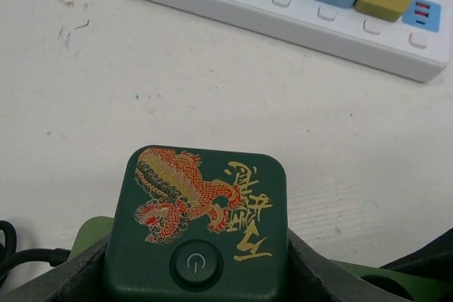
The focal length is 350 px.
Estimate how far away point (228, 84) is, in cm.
31.2
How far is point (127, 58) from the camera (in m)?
0.31
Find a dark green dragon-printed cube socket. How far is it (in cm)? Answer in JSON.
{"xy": [197, 252], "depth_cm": 10.3}
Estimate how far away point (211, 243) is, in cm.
10.6
